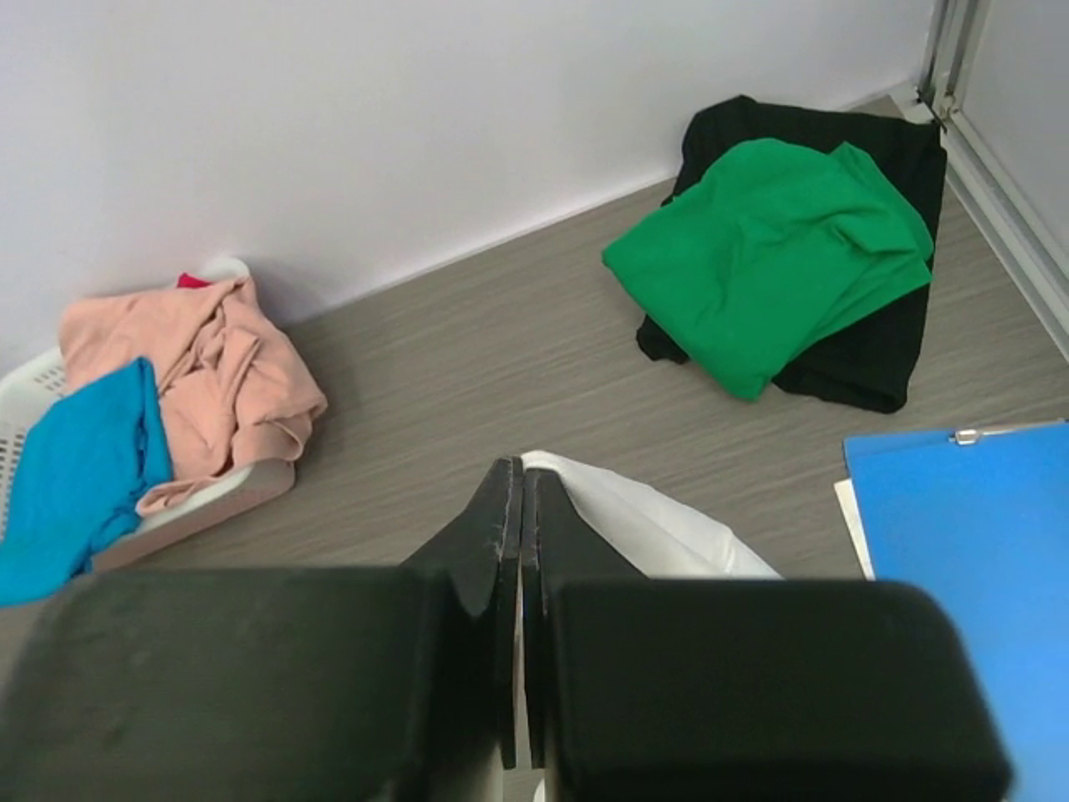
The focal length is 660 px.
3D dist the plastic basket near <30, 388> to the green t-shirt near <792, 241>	790mm
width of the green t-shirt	206mm
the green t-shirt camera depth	489mm
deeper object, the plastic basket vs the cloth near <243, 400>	The plastic basket
